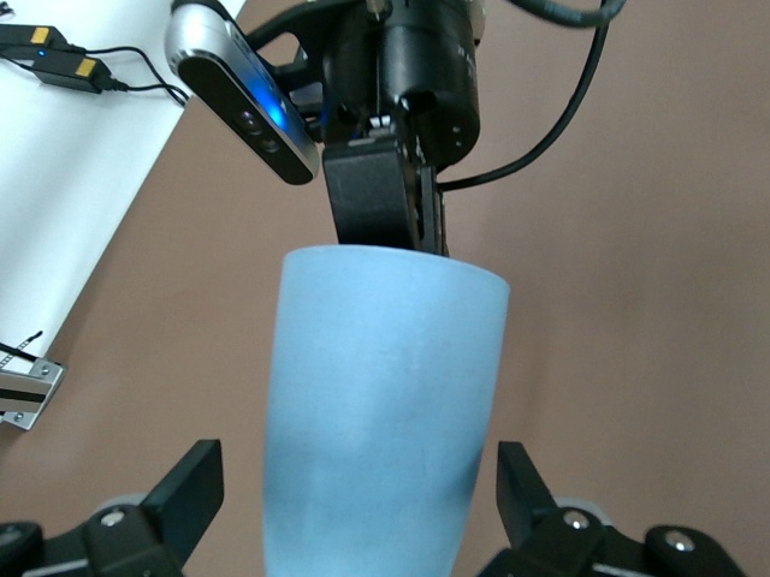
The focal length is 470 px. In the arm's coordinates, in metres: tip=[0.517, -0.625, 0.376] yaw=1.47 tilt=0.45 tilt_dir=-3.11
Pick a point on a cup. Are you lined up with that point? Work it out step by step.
Cup: at (385, 408)
Spot straight below the gripper: (359, 469)
Gap right in the picture ~ 0.011 m
Gap up in the picture ~ 0.018 m
Picture right, in the arm's axes = (cos(yaw), sin(yaw)) = (cos(1.47), sin(1.47)) = (0.101, 0.995)
Picture up, in the arm's axes = (-sin(yaw), cos(yaw)) = (-0.995, 0.101)
Move = gap right * picture right + gap up * picture up = 0.011 * (0.101, 0.995) + 0.018 * (-0.995, 0.101) = (-0.017, 0.013) m
Target = tip + move = (0.517, -0.625) + (-0.017, 0.013) = (0.500, -0.612) m
Distance to move = sqrt((-0.017)**2 + 0.013**2) = 0.021 m
Lined up (within 0.02 m)? 0.021 >= 0.02, so no
